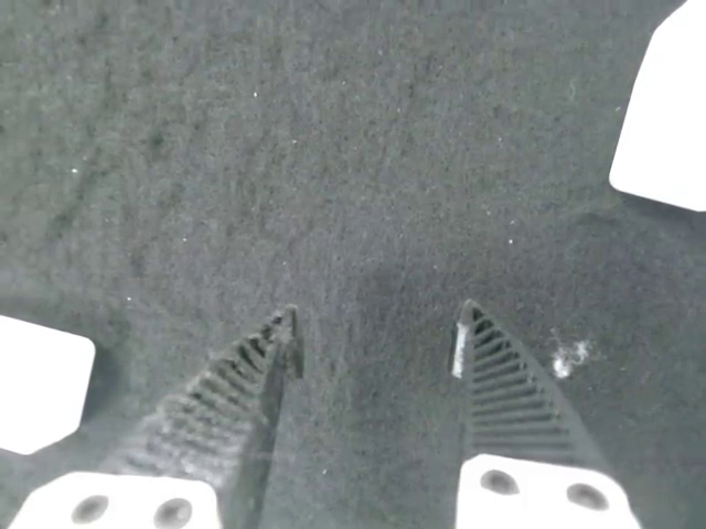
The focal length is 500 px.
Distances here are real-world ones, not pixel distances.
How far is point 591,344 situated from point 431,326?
45 millimetres

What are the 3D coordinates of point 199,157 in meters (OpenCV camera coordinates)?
(-0.044, -0.030, 0.151)

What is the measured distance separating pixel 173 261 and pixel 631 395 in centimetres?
13.7

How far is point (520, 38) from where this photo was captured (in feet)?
0.475

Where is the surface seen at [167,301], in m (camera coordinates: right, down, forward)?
(-0.054, 0.013, 0.151)

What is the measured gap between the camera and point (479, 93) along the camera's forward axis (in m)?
0.145

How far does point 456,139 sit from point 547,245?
40 mm

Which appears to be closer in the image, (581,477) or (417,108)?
(581,477)

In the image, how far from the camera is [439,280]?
14.4 centimetres

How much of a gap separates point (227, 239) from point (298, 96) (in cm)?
4.8

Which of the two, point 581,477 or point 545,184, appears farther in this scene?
point 545,184

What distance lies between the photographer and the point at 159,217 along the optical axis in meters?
0.151

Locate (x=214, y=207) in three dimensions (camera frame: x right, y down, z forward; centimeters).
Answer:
(-4.0, -1.5, 15.0)

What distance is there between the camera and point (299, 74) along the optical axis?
5.87 inches

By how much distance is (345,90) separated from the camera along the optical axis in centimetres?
14.8

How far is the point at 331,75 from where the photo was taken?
148 millimetres

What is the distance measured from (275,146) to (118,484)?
0.100 metres

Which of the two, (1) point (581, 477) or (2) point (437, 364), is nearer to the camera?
(1) point (581, 477)

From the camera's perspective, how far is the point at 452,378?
0.144 meters

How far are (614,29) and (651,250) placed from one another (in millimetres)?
64

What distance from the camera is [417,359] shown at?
0.145 meters
